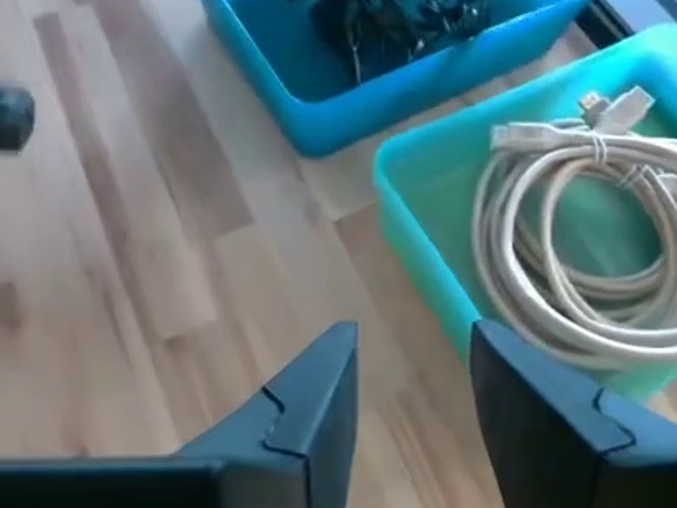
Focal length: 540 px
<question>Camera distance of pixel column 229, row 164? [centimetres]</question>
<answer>37.2 cm.</answer>
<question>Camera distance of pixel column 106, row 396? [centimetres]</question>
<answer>30.5 cm.</answer>
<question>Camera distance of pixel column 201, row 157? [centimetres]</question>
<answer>37.3 cm.</answer>
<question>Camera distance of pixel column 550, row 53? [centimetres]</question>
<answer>42.6 cm.</answer>
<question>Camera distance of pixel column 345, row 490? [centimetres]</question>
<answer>8.6 cm.</answer>
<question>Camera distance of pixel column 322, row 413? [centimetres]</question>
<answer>6.7 cm.</answer>
